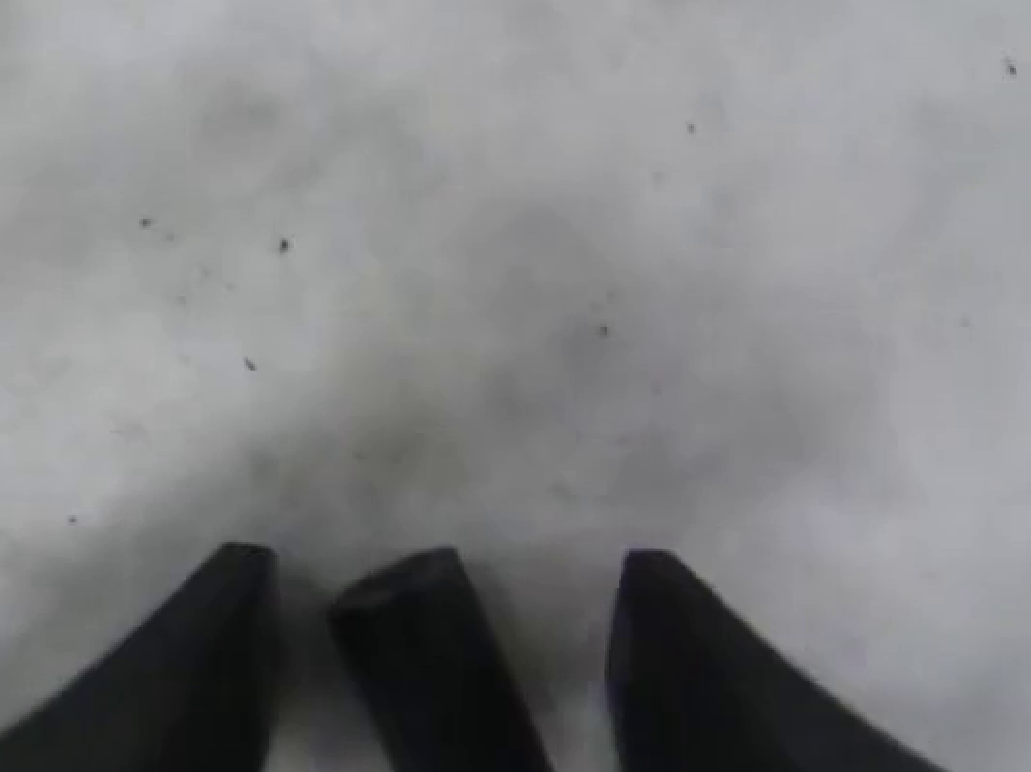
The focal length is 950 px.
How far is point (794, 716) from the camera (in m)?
0.080
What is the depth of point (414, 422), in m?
0.132
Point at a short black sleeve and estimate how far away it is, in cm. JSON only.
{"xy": [441, 712], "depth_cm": 11.2}
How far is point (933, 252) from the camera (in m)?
0.141
